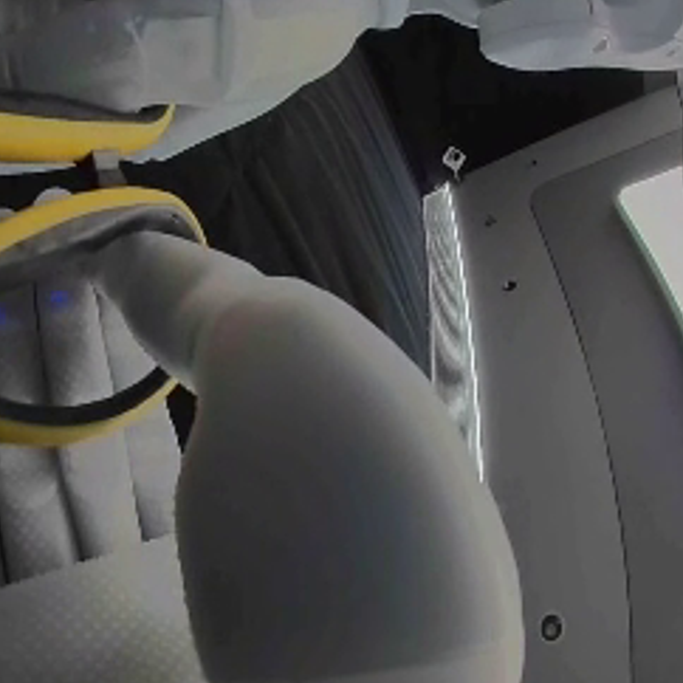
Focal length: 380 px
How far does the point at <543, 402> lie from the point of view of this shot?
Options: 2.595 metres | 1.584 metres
1.584 metres
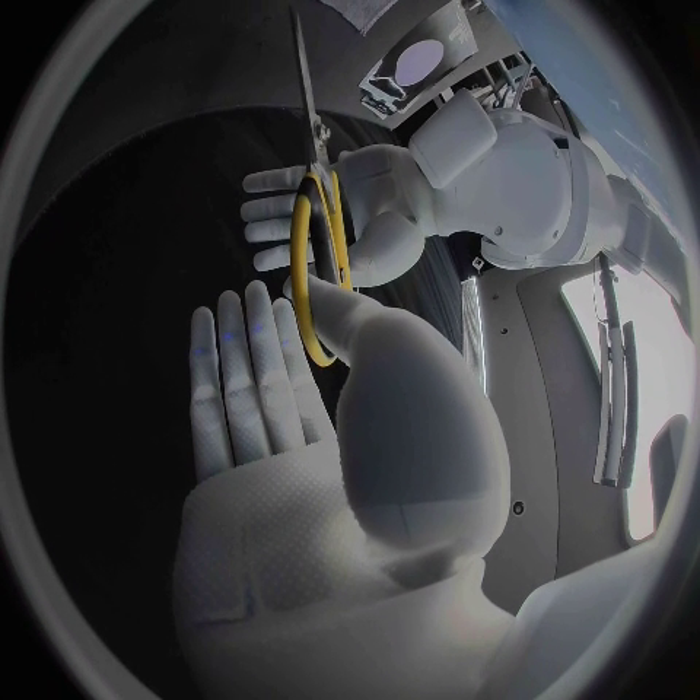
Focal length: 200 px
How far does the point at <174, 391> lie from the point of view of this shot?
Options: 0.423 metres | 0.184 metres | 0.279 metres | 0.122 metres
0.279 metres
